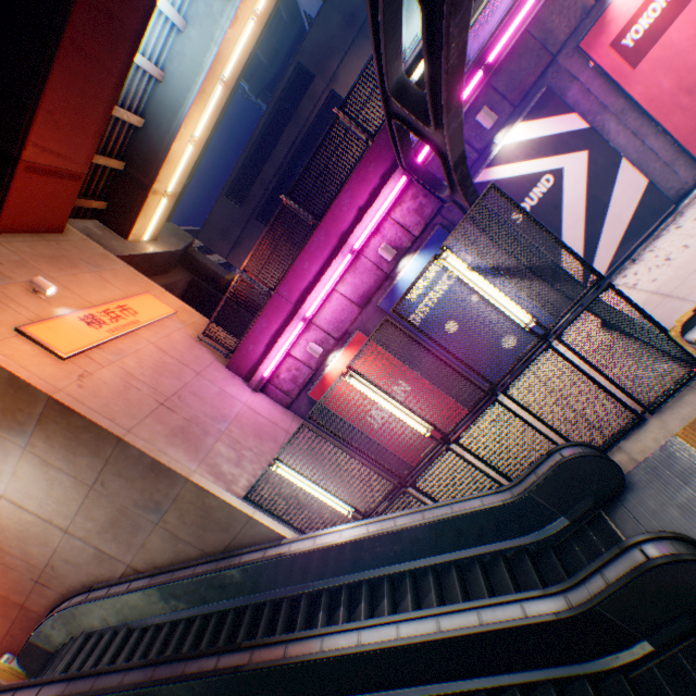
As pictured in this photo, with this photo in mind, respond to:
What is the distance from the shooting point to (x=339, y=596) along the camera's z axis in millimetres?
6637

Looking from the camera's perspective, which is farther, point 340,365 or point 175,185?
point 175,185

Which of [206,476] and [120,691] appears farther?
[206,476]

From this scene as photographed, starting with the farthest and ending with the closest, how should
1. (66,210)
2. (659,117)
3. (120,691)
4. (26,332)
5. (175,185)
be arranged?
(175,185) → (66,210) → (659,117) → (26,332) → (120,691)

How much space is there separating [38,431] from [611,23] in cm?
1464

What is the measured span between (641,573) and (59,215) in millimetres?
15324

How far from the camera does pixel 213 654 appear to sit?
533 centimetres

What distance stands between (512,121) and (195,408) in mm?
10365

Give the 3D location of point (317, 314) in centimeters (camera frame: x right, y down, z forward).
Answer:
(-90, -96, 1009)

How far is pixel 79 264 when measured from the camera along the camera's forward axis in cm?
1042

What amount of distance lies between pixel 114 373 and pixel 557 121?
38.7 ft

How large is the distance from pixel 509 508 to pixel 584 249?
6905mm

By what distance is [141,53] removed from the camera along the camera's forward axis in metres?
11.4

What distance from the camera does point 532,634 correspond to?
4332 mm

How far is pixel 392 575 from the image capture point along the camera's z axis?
267 inches

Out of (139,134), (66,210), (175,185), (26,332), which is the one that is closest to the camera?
(26,332)

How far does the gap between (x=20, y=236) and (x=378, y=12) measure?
11569 millimetres

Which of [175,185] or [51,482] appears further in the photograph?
[175,185]

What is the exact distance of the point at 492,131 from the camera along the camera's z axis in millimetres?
8383

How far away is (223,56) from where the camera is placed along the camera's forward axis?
41.3 ft

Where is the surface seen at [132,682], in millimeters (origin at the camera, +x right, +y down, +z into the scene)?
(-3278, 5079, 5285)

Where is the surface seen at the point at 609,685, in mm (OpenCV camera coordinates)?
(3312, 4275, 4406)

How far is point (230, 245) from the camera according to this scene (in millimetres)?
29969
